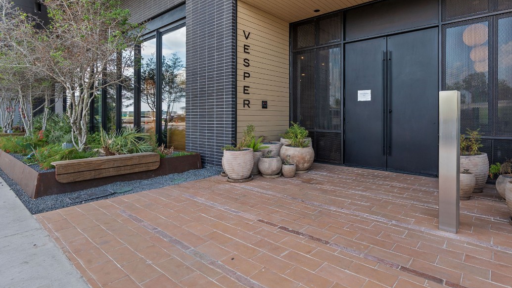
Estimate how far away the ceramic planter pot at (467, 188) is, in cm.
325.0
